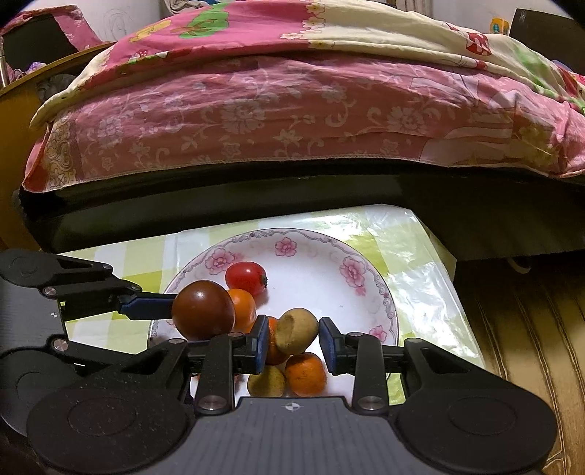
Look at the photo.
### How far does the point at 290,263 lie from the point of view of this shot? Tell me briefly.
The depth is 238 mm.

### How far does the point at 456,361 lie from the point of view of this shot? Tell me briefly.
The depth is 69 mm.

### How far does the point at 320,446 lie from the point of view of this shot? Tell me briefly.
The depth is 41 mm.

